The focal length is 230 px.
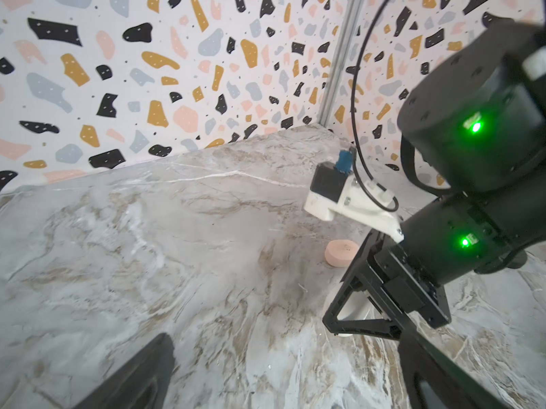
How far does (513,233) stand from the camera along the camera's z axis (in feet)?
0.46

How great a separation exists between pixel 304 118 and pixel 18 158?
702mm

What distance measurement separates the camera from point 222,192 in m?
0.47

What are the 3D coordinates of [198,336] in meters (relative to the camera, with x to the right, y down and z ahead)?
(-0.089, 0.148, 0.272)

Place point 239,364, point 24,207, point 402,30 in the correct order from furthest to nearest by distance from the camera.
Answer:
1. point 402,30
2. point 24,207
3. point 239,364

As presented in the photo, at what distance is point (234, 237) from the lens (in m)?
0.39

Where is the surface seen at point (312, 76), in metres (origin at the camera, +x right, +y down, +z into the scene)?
(0.123, -0.370, 0.724)

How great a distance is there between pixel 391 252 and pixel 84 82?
0.51m

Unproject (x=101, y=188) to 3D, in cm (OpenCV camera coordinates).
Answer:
(-30.2, -2.5, 42.3)

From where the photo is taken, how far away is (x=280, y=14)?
1.805 ft

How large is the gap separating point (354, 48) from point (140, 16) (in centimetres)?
58.0

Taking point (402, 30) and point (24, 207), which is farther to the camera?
point (402, 30)

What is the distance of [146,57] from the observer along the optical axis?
17.07 inches

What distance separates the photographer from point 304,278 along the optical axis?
1.150 ft

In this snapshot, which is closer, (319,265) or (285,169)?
(319,265)

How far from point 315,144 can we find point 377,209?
530 mm

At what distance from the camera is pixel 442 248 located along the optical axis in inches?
6.32

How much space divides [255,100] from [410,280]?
590mm

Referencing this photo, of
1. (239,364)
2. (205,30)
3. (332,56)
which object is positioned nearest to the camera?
(239,364)

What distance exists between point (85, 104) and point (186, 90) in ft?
0.58

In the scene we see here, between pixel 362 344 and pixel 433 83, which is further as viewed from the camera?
pixel 362 344

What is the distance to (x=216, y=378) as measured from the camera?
244mm

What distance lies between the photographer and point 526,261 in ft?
1.52
